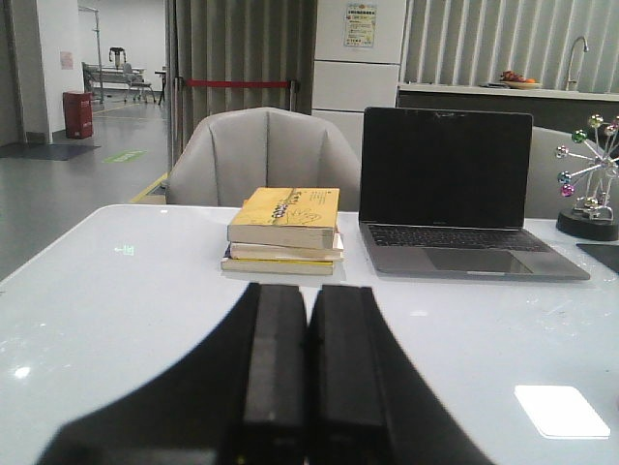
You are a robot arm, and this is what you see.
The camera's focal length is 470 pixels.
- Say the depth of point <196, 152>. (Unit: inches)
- I'd say 45.1 inches.
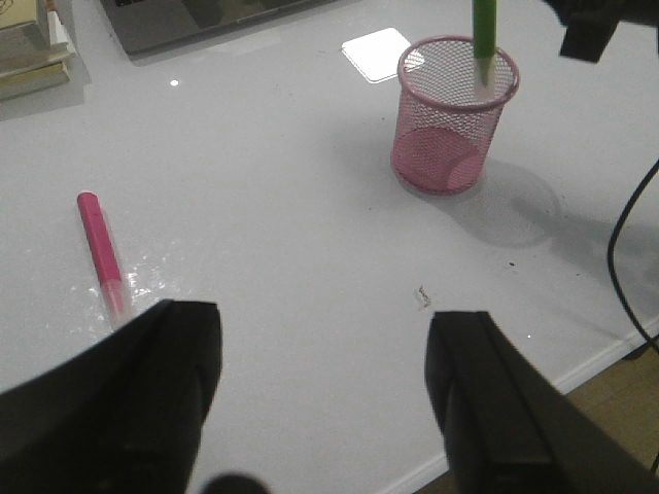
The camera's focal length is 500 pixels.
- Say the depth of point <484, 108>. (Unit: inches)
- I'd say 13.9 inches.
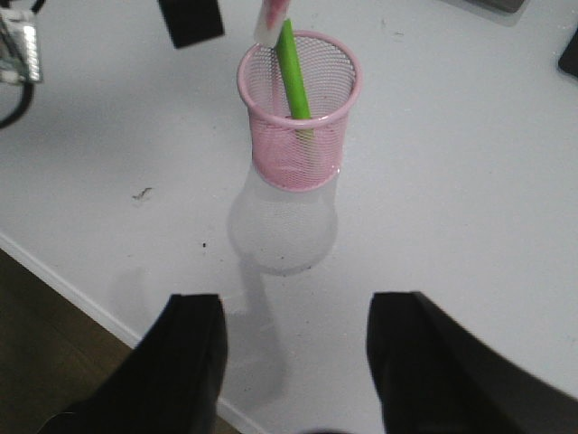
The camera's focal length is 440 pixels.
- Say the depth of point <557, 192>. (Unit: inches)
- I'd say 15.3 inches.
